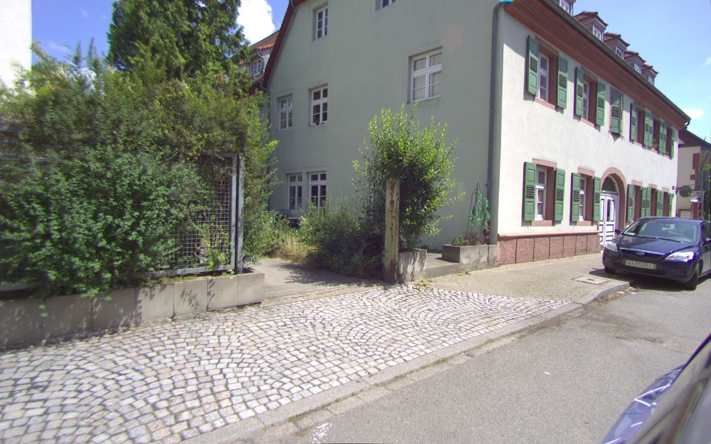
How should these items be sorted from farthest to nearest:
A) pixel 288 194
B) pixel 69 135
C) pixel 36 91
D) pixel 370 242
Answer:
pixel 288 194 > pixel 370 242 > pixel 69 135 > pixel 36 91

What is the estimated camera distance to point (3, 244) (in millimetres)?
3757

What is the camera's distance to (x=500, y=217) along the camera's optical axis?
949cm

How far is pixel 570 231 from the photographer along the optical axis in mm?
12000

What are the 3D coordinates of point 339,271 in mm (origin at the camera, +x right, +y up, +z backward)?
(-247, -1101, -7840)

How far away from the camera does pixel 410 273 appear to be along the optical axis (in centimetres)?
716

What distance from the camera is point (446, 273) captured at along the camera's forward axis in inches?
313

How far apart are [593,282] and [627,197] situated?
10888 mm

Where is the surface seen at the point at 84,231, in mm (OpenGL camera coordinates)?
(-2716, -132, -3757)

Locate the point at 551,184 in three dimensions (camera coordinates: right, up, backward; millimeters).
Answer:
(6237, 1005, -11441)

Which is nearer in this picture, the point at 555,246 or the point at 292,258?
the point at 292,258

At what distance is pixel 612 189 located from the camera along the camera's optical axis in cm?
1520

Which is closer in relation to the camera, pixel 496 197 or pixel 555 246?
pixel 496 197

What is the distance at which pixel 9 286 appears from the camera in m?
3.60

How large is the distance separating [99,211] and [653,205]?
915 inches

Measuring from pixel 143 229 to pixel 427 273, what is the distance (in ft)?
17.3

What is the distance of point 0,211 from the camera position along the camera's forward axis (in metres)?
3.45

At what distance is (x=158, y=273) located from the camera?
451 cm

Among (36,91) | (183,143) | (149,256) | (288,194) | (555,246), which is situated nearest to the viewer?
(36,91)

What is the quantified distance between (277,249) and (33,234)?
6312 mm

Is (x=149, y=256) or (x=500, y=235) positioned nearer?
(x=149, y=256)

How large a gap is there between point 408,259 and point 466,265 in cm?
210

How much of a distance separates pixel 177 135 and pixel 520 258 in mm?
9150
